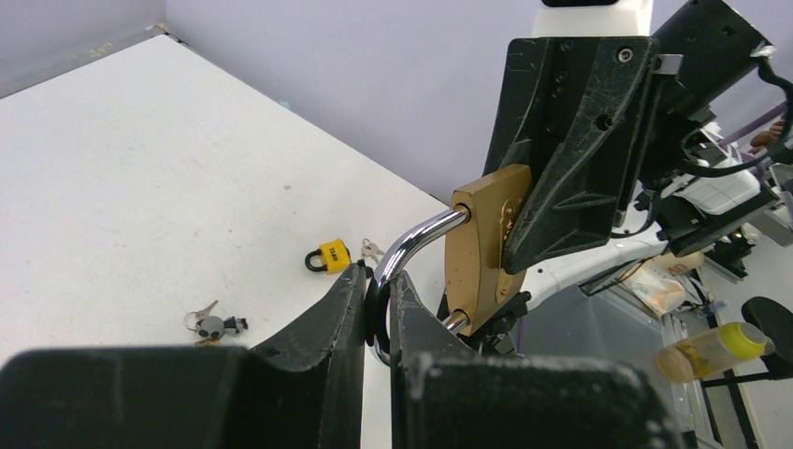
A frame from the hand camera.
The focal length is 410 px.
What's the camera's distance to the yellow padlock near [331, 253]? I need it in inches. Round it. 24 inches
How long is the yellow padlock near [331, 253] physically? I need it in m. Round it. 0.07 meters
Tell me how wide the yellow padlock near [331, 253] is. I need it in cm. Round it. 5 centimeters
